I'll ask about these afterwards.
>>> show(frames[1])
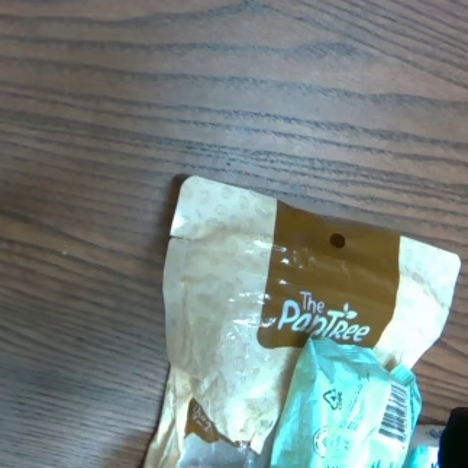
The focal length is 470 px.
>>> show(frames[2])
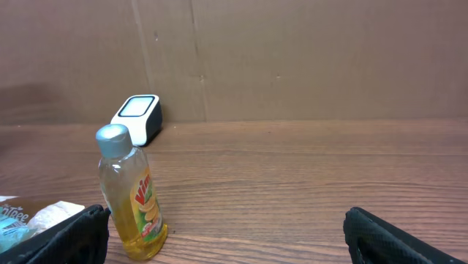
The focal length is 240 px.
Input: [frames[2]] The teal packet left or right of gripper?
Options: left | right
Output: left
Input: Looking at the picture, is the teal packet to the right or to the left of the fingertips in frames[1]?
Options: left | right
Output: right
